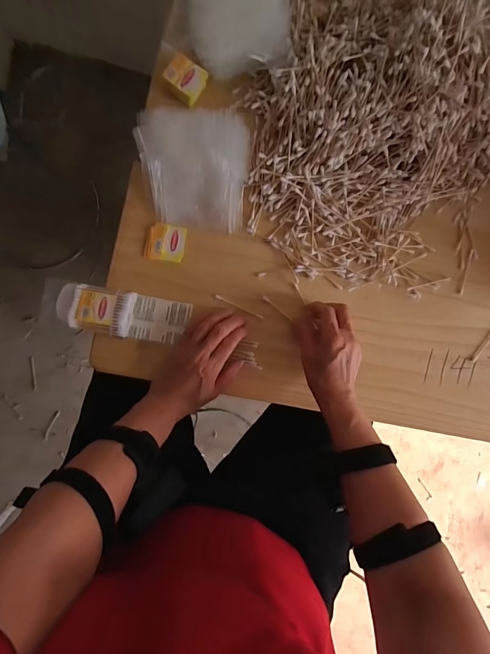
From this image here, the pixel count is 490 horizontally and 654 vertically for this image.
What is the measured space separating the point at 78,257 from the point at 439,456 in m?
1.175

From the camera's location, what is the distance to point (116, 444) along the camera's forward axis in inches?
12.82

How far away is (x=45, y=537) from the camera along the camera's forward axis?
0.754 ft

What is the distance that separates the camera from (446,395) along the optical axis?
481 millimetres

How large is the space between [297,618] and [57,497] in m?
0.259

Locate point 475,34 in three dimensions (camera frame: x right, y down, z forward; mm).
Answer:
(274, -347, 401)

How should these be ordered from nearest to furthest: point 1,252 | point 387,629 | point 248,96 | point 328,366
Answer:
point 387,629 → point 328,366 → point 248,96 → point 1,252

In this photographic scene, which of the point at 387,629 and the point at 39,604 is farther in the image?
the point at 387,629

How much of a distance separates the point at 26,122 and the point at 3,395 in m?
0.706

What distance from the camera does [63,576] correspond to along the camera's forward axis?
0.233 m

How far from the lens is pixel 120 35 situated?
103.3 cm

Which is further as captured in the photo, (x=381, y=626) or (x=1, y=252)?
(x=1, y=252)

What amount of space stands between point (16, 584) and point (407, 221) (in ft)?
1.812

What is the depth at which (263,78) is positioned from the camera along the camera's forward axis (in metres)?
0.460

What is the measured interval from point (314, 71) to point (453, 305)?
1.195 feet

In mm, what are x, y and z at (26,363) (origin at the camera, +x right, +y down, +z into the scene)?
(-576, 97, 886)

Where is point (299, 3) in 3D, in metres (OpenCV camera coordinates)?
(0.074, -0.439, 0.457)

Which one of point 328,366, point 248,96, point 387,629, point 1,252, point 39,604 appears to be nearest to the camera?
point 39,604

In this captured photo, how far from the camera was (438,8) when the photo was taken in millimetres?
398

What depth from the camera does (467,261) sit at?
48.6 cm

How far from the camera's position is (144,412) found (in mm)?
375

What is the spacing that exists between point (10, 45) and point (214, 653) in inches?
48.83

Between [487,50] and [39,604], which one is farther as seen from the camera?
[487,50]
